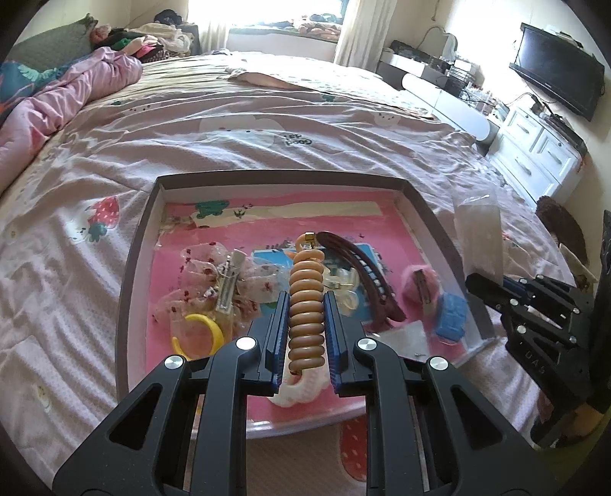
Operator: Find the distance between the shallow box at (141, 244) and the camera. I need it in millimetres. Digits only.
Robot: 163
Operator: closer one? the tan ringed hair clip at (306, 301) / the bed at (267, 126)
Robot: tan ringed hair clip
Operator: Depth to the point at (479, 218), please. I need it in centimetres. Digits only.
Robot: 13.1
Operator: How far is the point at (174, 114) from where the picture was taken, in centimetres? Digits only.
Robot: 37.2
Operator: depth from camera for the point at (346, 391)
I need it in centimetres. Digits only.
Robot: 6.3
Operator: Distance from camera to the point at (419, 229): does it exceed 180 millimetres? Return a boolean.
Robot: True
